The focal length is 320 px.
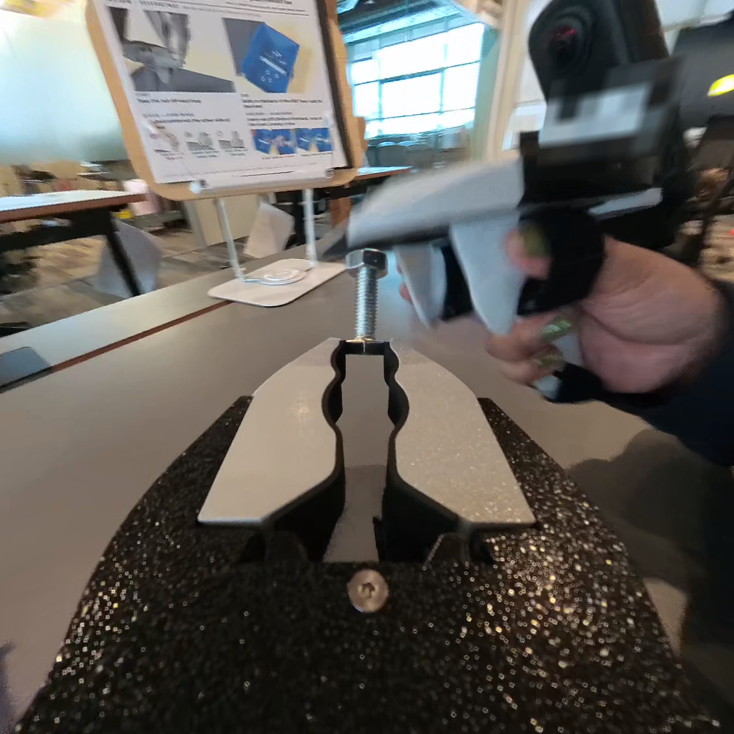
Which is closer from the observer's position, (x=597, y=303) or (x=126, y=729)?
(x=126, y=729)

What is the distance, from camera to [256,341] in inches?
16.15

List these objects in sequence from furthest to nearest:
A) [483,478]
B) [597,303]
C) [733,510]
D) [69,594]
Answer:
[733,510] → [69,594] → [597,303] → [483,478]

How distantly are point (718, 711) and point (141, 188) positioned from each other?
512.0 centimetres

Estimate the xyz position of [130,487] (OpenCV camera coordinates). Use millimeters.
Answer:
(-171, 87, 233)

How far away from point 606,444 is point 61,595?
36.3 centimetres

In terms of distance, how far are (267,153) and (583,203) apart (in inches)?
19.96

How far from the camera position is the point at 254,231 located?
2665mm

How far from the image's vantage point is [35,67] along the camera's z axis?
100.87 inches

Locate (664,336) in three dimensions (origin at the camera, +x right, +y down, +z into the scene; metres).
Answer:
(0.132, -0.014, 0.145)

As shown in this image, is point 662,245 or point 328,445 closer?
point 328,445

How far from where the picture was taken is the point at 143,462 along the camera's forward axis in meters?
0.252

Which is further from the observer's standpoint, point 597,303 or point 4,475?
point 4,475

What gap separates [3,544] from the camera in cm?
20.1

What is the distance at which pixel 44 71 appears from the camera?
260.4 cm

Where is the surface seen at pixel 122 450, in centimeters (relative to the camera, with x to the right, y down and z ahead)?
(-20.0, 6.8, 26.4)

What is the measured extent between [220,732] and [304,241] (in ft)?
9.425

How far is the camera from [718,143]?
2.567m

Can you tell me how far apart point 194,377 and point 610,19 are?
0.390m

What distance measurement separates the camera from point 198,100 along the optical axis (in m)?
0.441

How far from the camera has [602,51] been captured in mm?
142

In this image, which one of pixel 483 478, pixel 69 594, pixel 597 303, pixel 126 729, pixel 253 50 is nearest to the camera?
pixel 126 729

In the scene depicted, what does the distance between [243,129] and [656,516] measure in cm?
62.6
